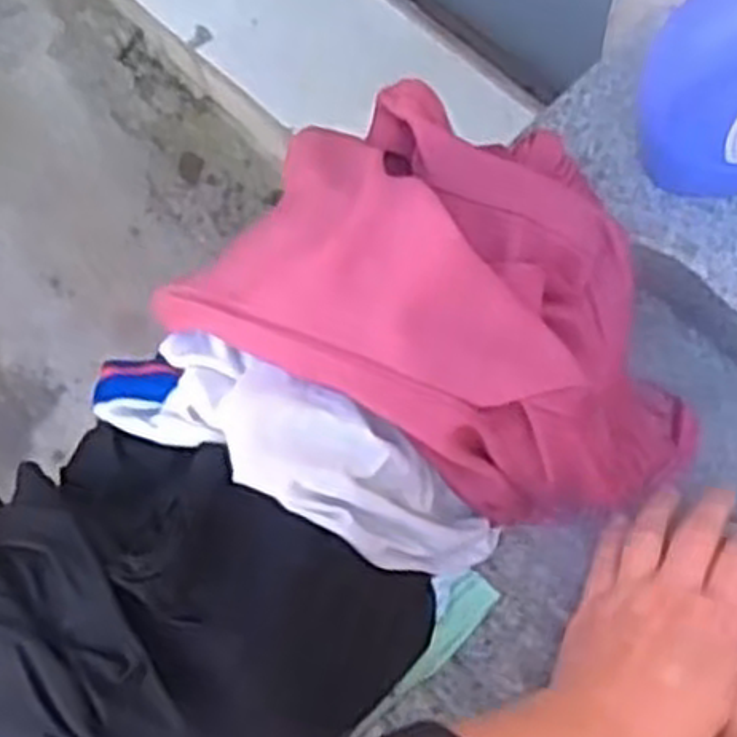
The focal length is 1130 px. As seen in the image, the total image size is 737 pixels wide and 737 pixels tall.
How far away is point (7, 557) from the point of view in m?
0.450

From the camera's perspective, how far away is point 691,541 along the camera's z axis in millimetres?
520

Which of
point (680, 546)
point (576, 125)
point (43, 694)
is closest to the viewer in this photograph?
point (43, 694)

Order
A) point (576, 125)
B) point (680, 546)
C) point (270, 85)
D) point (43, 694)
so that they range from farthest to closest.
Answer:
point (270, 85) → point (576, 125) → point (680, 546) → point (43, 694)

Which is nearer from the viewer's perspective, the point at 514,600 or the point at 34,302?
the point at 514,600

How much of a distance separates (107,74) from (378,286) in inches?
46.70

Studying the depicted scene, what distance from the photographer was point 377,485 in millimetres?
478

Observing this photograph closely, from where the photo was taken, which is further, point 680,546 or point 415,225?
point 680,546

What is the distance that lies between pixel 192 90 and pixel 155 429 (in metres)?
1.114

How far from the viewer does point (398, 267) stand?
45.4 cm

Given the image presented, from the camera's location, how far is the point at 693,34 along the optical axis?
0.458m

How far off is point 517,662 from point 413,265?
0.214 metres

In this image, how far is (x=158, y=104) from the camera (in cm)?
150.3

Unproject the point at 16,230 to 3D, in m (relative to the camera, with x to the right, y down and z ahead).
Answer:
(-0.454, -0.180, 1.489)

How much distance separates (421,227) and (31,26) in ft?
4.160

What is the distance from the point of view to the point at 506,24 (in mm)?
1343

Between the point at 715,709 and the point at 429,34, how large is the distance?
1.042 metres

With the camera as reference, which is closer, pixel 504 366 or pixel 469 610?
pixel 504 366

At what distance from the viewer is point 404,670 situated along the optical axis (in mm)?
521

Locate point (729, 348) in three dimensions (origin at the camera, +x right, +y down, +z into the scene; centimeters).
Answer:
(19.3, -1.1, 59.1)

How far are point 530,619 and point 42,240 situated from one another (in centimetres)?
109.0

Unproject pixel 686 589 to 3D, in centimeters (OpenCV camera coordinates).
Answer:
(14.3, 9.9, 50.3)

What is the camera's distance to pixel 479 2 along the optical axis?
1.362 m
